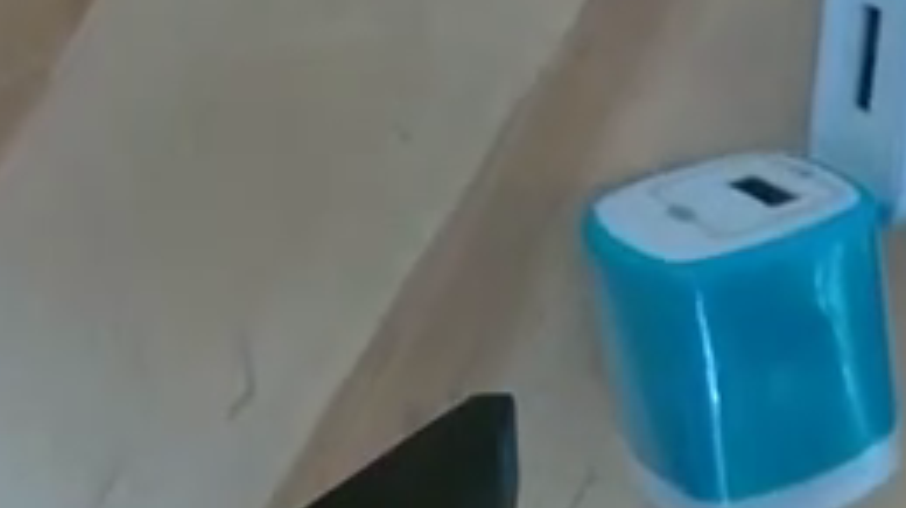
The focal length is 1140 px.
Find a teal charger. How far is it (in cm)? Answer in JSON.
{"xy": [750, 338], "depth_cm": 11.5}
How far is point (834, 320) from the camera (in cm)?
11.9
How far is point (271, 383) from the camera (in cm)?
13.1
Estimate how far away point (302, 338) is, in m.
0.131
